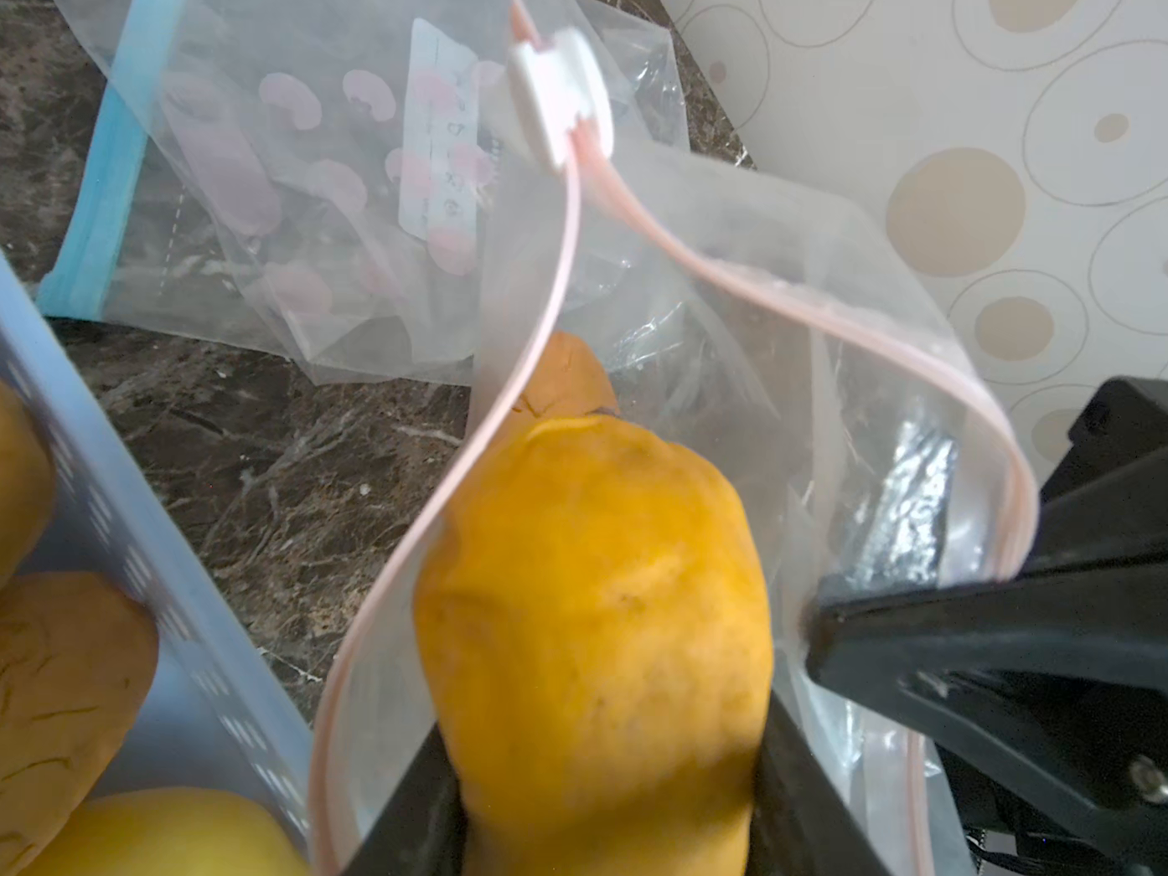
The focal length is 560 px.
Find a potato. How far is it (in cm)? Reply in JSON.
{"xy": [594, 595], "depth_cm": 7.0}
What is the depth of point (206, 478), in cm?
19.1
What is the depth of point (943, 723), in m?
0.107
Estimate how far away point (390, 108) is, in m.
0.277
